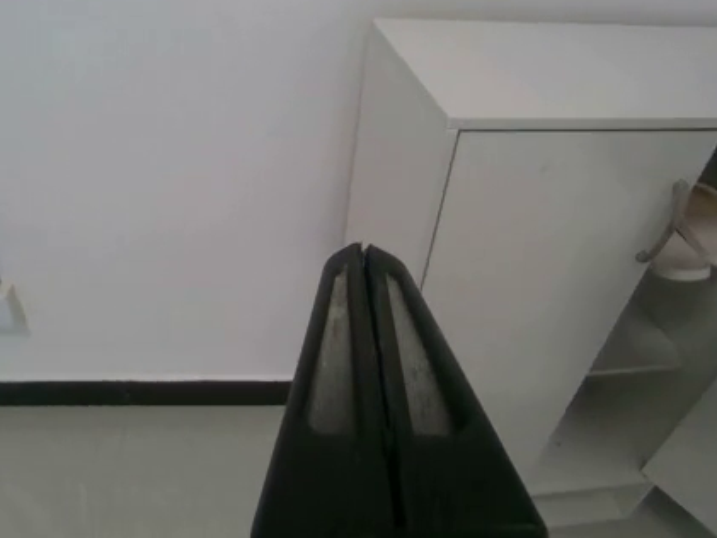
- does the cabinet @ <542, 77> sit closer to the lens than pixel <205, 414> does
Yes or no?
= yes
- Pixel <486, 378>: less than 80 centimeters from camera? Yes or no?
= yes
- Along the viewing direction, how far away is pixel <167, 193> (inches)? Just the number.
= 25.2
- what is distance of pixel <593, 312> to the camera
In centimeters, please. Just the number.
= 50.4
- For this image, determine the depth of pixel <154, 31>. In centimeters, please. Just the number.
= 53.4
